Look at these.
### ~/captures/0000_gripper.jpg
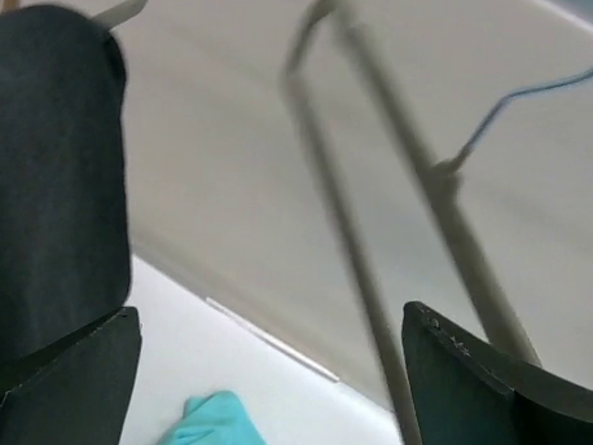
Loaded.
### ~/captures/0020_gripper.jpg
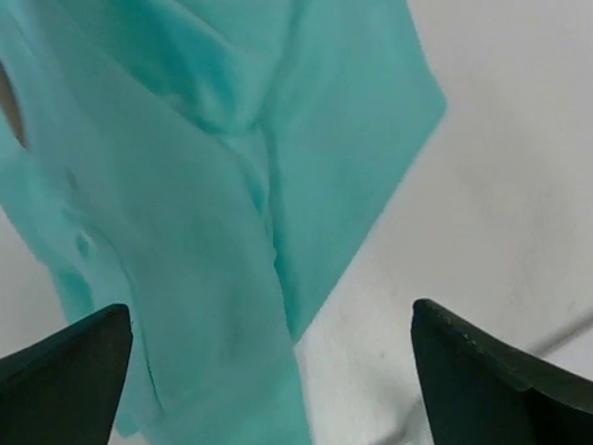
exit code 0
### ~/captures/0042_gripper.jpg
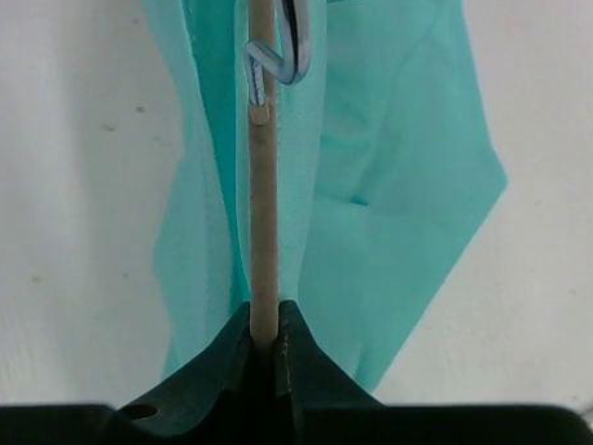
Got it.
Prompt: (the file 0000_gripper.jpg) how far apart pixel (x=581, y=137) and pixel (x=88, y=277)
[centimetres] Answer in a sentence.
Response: The 3D distance between pixel (x=581, y=137) and pixel (x=88, y=277) comes to 47.3 centimetres.

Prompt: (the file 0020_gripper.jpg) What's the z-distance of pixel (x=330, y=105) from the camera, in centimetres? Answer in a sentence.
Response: The picture puts pixel (x=330, y=105) at a depth of 40.6 centimetres.

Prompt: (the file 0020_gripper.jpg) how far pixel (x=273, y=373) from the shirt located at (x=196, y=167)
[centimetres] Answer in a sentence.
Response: The distance separating pixel (x=273, y=373) and the shirt located at (x=196, y=167) is roughly 15.8 centimetres.

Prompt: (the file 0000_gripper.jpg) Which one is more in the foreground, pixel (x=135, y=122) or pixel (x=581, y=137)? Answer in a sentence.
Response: When pixel (x=135, y=122) and pixel (x=581, y=137) are compared by distance to the camera, the closer is pixel (x=581, y=137).

